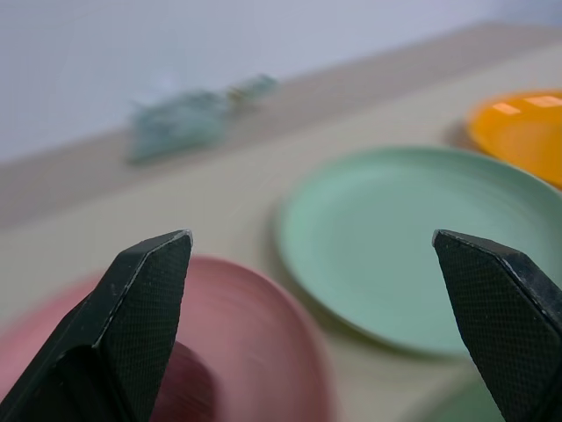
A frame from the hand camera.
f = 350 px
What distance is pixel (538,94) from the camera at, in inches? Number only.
14.6
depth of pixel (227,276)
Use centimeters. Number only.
22.8
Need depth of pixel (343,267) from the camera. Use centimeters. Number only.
23.4
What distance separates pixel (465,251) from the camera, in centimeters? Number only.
8.5
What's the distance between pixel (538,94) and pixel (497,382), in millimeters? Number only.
412
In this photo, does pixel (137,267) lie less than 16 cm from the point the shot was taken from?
Yes.
